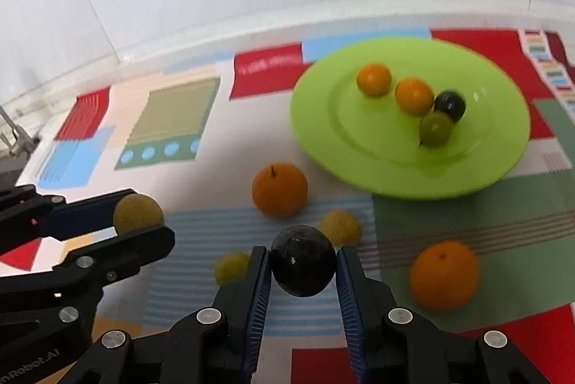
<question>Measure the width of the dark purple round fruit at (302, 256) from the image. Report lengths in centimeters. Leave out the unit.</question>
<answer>2.6</answer>
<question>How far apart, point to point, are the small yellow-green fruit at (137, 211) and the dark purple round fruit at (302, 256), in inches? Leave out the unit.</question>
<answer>3.2</answer>
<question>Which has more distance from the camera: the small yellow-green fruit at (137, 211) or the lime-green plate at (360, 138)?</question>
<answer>lime-green plate</answer>
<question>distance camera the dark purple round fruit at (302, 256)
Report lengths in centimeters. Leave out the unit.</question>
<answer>11.0</answer>
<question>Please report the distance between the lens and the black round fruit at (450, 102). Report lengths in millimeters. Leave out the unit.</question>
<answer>241</answer>
